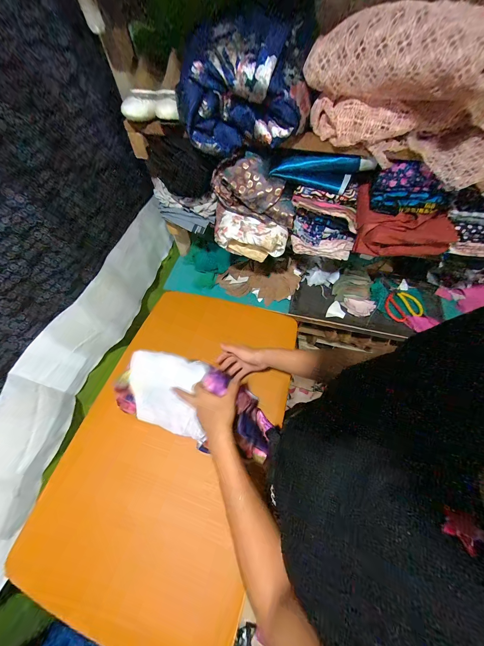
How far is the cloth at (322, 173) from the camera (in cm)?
55.5
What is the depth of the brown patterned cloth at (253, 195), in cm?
59.7
